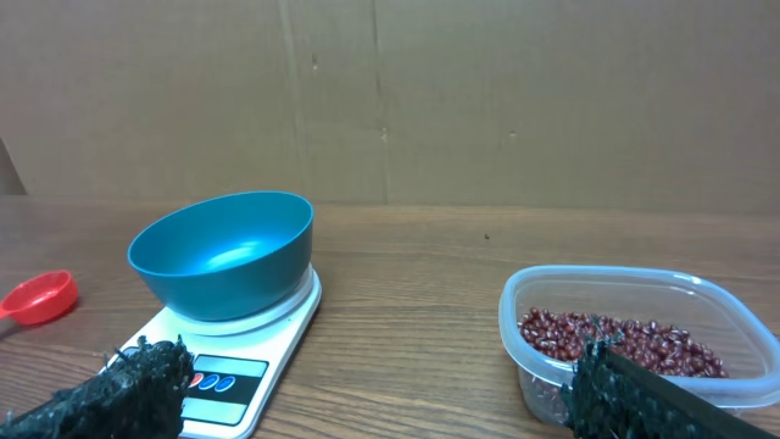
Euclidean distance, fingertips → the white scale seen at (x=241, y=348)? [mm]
282

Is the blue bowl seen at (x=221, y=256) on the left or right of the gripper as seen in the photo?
left

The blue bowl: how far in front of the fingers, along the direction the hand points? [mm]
305

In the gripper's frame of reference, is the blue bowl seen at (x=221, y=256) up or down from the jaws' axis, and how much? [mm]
down: 149

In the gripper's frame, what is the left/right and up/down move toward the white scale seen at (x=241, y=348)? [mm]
left: 125, down: 170

